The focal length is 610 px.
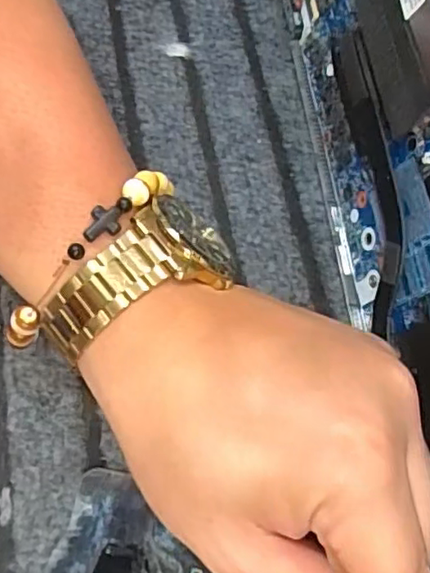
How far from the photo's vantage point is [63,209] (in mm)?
209

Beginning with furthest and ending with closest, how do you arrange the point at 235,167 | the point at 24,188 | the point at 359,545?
the point at 235,167 > the point at 24,188 > the point at 359,545

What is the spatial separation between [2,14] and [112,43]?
102 mm

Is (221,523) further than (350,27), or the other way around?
(350,27)

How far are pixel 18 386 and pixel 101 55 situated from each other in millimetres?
176

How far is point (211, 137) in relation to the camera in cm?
30.4

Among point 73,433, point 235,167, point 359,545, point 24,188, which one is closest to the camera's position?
point 359,545

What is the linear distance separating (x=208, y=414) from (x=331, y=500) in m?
0.040

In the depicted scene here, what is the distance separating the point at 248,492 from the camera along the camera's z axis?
17.6 centimetres

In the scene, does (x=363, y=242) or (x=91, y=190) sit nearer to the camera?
(x=91, y=190)

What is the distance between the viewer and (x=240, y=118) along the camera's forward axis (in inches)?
12.22

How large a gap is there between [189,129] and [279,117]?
1.92 inches

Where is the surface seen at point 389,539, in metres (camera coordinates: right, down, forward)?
(0.045, 0.065, 0.169)

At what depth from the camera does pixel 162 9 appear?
1.074 ft

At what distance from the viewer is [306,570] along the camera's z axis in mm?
191

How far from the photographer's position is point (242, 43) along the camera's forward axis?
1.079ft

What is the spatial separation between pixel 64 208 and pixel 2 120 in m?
0.041

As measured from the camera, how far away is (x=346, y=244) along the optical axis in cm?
27.2

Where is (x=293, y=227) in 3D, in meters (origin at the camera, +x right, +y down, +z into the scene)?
(0.038, -0.029, 0.293)

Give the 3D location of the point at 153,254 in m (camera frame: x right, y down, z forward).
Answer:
(-0.022, -0.011, 0.213)

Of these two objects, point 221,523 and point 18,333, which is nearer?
point 221,523

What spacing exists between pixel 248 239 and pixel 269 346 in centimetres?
10.8

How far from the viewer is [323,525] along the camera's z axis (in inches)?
6.84
